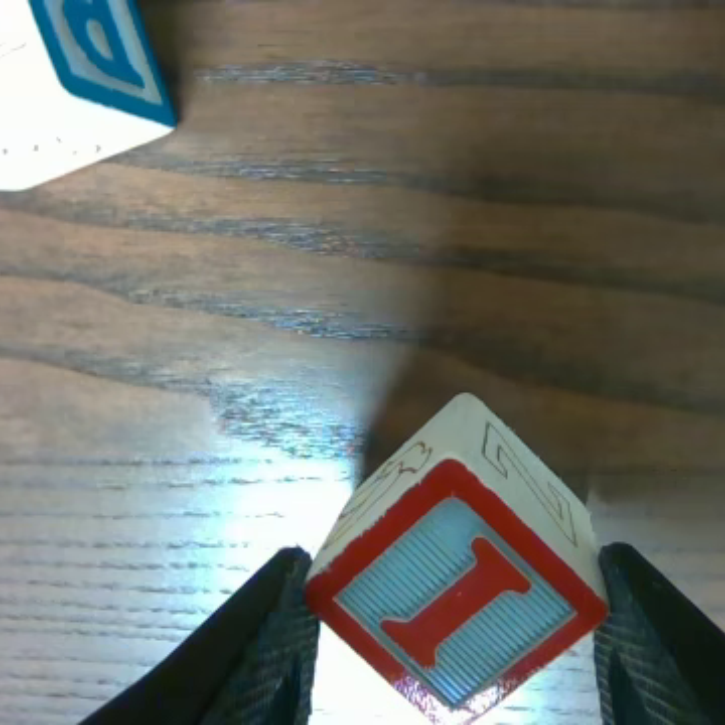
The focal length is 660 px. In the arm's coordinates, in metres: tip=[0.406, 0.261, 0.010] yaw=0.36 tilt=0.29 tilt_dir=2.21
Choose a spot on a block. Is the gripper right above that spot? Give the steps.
Block: at (454, 574)
Where the gripper would land: (443, 599)
Gap right in the picture ≈ 0.003 m
Gap up in the picture ≈ 0.011 m
Picture right, in the arm's axes = (cos(yaw), sin(yaw)) = (cos(0.36), sin(0.36)) = (0.936, 0.352)
Picture up, in the arm's axes = (-sin(yaw), cos(yaw)) = (-0.352, 0.936)
Move = gap right · picture right + gap up · picture up = 0.003 · (0.936, 0.352) + 0.011 · (-0.352, 0.936) = (-0.001, 0.011) m
Goal = tip + move = (0.406, 0.261) + (-0.001, 0.011) = (0.405, 0.272) m
Distance to move = √((-0.001)² + 0.011²) = 0.011 m
Lined up (within 0.02 m)? 0.011 < 0.02, so yes
